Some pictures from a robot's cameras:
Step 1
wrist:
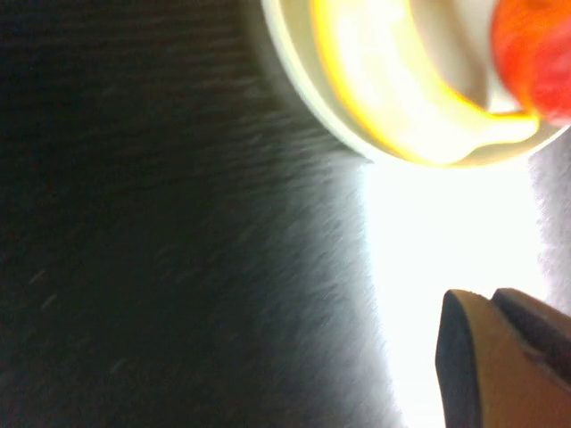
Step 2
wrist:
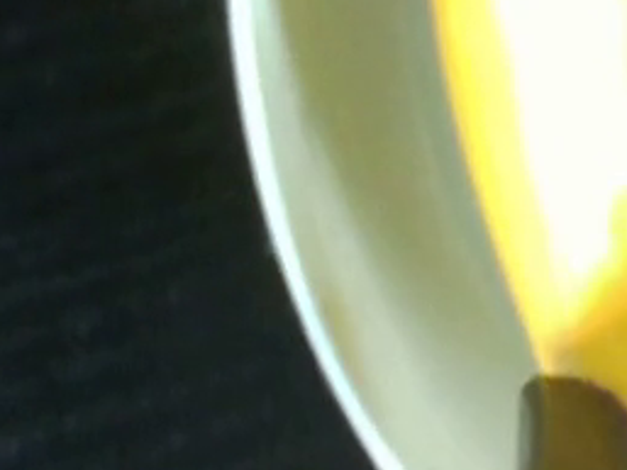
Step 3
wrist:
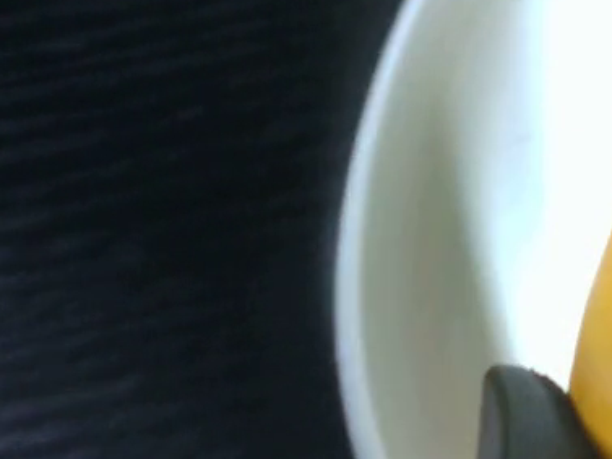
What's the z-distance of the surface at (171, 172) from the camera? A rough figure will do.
0.11 metres.
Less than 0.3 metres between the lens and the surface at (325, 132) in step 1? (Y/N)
Y.
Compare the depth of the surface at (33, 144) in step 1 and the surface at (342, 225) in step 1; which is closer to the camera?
The surface at (33, 144) in step 1.
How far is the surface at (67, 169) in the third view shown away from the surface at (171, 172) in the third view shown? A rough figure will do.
0.01 metres.
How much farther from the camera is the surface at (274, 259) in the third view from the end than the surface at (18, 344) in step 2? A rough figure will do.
0.08 metres.
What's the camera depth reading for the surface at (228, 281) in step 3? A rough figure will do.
0.12 metres.
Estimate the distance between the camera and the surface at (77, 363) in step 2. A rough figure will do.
0.13 metres.
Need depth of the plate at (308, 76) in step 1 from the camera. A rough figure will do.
0.20 metres.
